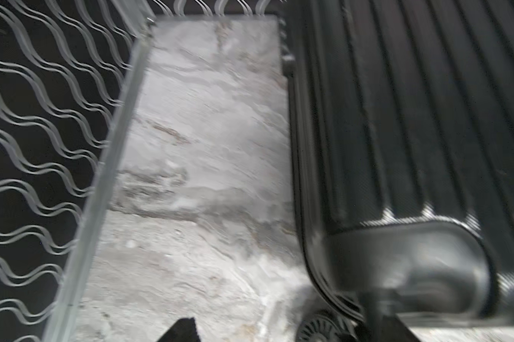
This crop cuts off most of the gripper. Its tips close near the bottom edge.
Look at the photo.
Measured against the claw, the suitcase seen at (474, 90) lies right.
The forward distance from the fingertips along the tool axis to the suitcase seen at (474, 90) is 4in.
